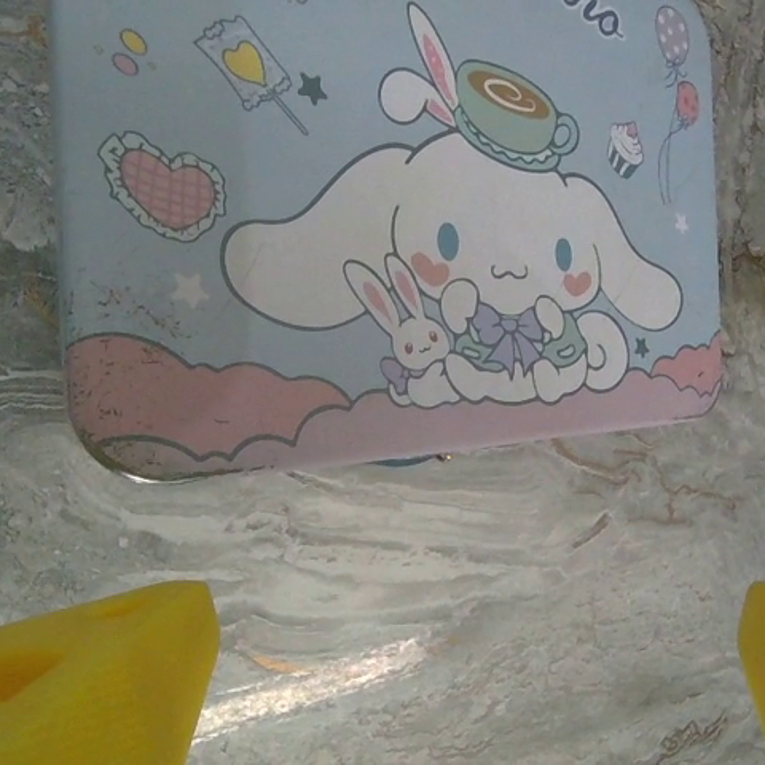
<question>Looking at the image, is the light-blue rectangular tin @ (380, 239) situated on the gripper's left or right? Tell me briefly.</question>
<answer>For the light-blue rectangular tin @ (380, 239), it's left.</answer>
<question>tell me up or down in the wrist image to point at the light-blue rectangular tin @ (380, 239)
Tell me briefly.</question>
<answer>Up, toward the light-blue rectangular tin @ (380, 239).</answer>
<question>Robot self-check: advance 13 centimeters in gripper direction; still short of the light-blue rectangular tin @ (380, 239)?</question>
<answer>No</answer>
